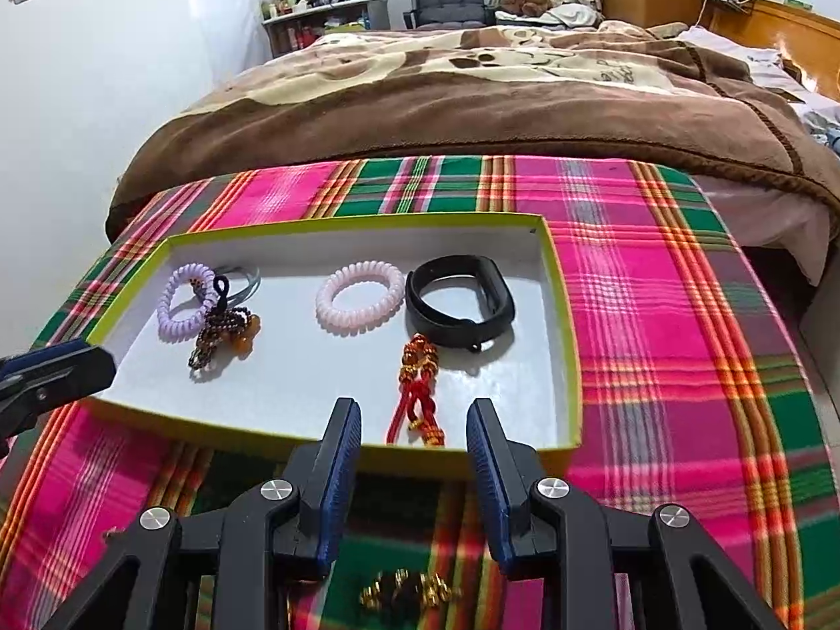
Operator: Of two statements, 'the plaid cloth @ x=700, y=413 is left of the centre' and 'the plaid cloth @ x=700, y=413 is right of the centre', which is true, the second or the first?
A) the first
B) the second
Robot: B) the second
Operator: Measured horizontally, which side edge of the photo is a shorter distance from the plaid cloth @ x=700, y=413: right or left?
A) left
B) right
Robot: B) right
